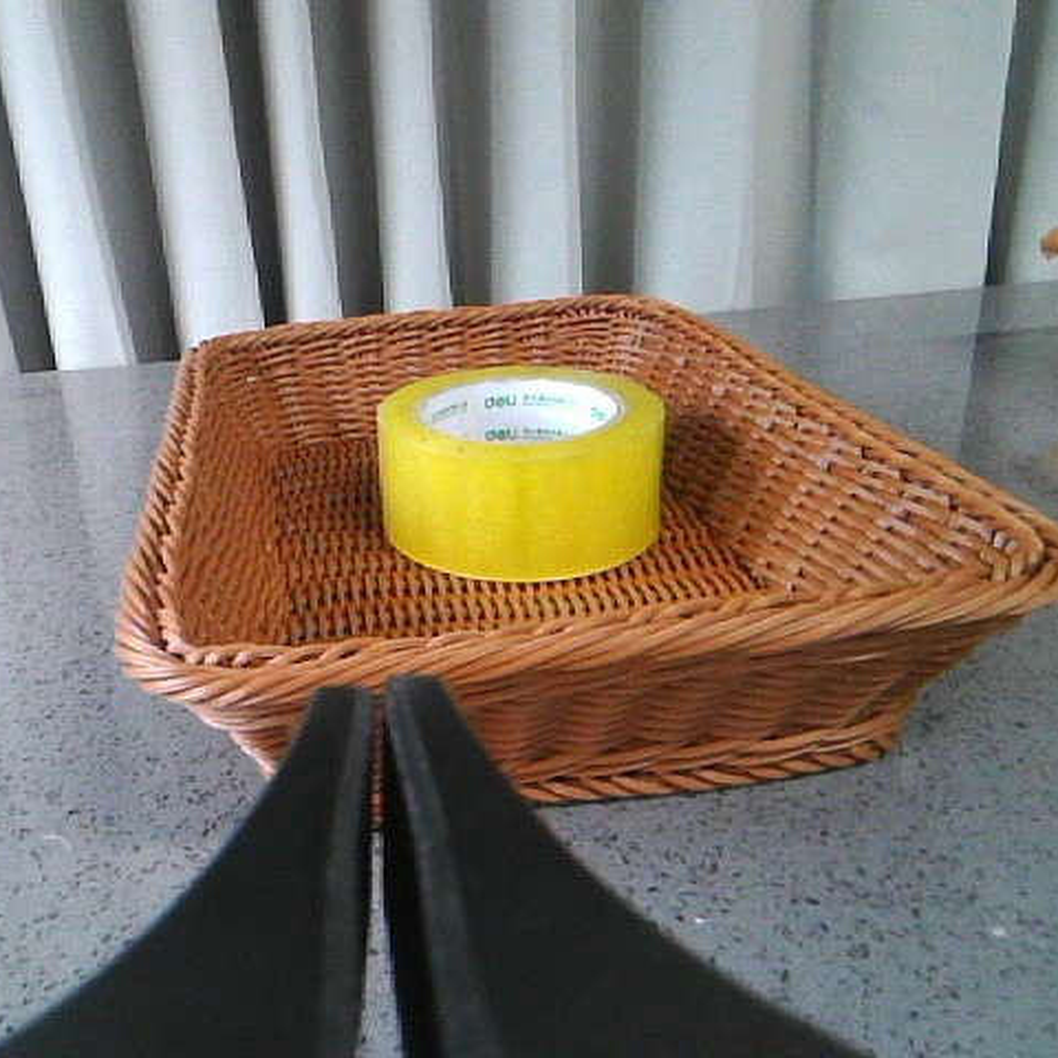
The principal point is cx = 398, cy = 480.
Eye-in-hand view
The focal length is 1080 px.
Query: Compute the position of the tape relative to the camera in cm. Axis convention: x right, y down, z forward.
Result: 4.2, -0.3, 37.0
